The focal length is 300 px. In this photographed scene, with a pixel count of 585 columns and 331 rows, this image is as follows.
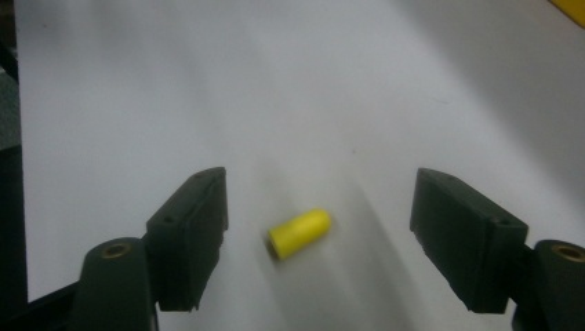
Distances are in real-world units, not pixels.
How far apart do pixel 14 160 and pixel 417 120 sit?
0.651ft

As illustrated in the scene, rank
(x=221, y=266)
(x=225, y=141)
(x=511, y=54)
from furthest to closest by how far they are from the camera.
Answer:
1. (x=511, y=54)
2. (x=225, y=141)
3. (x=221, y=266)

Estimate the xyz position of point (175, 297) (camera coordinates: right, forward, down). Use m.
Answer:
(-0.026, 0.066, 0.029)

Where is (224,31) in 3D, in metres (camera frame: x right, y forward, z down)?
(-0.039, 0.171, -0.077)

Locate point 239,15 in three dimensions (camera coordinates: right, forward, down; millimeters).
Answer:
(-31, 177, -88)

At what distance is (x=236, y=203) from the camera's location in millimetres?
128

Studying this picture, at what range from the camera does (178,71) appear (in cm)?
16.0

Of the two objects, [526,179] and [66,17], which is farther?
[66,17]

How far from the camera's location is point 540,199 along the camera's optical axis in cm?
12.8

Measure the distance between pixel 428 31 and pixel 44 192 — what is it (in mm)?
210

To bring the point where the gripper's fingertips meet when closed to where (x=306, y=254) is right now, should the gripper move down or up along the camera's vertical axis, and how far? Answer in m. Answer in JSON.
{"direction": "down", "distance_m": 0.029}

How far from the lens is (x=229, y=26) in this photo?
17.3 cm

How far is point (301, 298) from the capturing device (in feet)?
0.368

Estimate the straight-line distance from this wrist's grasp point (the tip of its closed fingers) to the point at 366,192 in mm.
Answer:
30

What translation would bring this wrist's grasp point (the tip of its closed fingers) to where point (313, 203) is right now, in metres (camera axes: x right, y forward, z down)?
(0.000, 0.015, 0.010)

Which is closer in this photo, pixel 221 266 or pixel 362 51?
pixel 221 266

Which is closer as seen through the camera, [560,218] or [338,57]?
[560,218]

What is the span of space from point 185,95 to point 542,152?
173mm

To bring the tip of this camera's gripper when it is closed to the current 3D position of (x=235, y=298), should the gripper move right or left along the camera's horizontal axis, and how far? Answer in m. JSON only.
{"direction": "left", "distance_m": 0.030}

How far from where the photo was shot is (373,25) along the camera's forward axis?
0.564 ft

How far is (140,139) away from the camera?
0.142m

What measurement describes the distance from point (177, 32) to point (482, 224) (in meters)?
0.175

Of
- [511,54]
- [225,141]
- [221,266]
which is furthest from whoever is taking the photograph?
[511,54]

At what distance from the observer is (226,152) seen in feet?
0.455

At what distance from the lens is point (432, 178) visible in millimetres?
87

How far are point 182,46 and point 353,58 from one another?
9.5 cm

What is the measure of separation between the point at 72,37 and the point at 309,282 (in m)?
0.186
